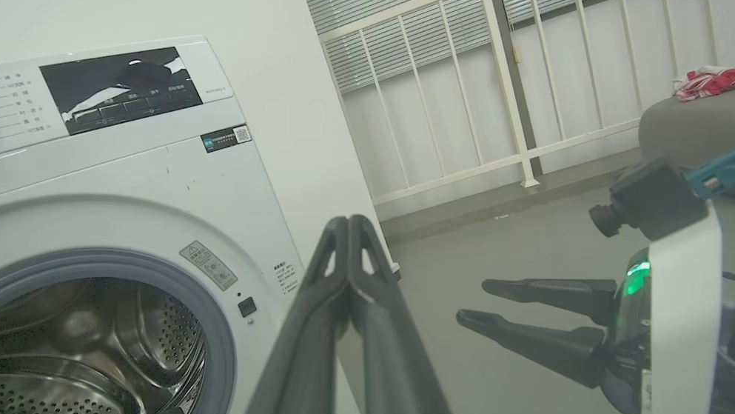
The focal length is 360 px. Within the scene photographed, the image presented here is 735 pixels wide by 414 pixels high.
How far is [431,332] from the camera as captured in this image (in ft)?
3.595

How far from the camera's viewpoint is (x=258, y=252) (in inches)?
20.27

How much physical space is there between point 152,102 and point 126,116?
3.5cm

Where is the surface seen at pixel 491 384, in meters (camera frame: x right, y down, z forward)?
(0.290, 0.418, 0.855)

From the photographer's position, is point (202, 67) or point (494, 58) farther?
point (494, 58)

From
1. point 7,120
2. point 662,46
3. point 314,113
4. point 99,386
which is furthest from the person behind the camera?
point 662,46

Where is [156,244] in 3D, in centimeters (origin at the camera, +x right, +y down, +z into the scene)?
(-26.3, 4.6, 44.6)

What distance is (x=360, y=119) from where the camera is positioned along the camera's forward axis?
6.037ft

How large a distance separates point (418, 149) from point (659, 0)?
123.8cm

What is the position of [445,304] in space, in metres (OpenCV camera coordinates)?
(0.257, 0.325, 1.216)

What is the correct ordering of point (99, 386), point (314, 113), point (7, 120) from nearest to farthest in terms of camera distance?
point (7, 120) → point (99, 386) → point (314, 113)

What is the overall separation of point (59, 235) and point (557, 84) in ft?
6.300

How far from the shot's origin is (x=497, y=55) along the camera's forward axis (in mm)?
1665

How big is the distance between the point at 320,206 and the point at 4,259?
0.949 metres

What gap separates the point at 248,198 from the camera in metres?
0.505

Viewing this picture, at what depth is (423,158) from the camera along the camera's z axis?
192.9 centimetres

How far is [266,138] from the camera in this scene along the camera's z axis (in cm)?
113.0

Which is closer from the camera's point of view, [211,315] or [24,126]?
[24,126]

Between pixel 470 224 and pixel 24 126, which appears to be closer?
pixel 24 126

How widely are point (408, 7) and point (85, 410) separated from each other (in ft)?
5.604

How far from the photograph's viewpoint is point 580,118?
176.4 cm

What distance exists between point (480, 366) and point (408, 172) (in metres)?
1.200

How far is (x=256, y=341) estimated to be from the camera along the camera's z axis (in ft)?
1.737
